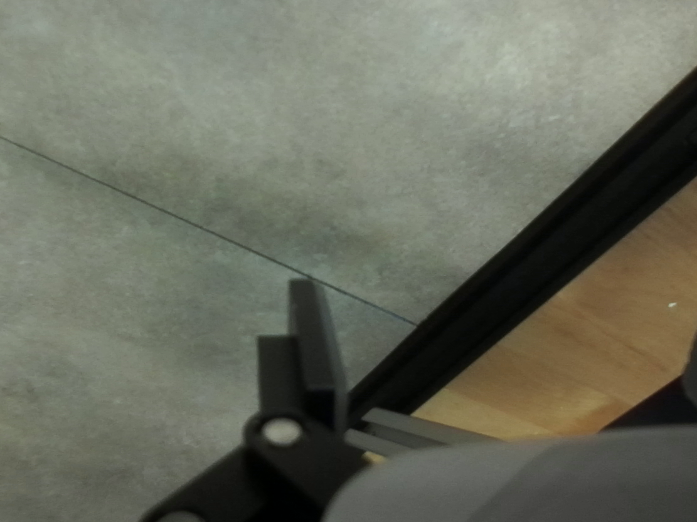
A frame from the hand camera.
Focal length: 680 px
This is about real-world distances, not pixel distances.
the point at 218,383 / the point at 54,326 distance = 7.9 cm
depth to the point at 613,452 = 8.4 cm
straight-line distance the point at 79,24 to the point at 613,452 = 18.1 cm
